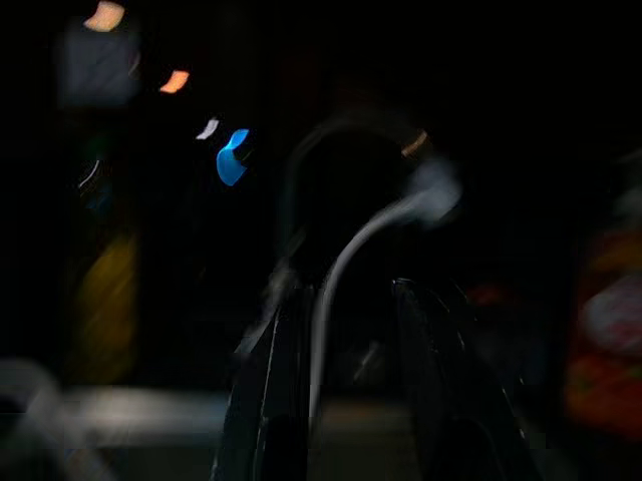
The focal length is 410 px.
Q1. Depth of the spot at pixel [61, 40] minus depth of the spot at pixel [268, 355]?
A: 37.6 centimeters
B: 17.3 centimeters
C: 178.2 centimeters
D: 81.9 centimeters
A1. A

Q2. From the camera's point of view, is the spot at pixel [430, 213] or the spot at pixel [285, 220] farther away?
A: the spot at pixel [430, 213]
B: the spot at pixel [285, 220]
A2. B

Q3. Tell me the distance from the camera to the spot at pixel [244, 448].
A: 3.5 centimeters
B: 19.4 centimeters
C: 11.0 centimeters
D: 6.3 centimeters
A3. D

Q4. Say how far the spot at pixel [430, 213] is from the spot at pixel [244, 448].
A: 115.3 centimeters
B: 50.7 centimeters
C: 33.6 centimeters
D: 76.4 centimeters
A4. C

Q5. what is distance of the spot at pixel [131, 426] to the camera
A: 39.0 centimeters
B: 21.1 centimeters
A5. A

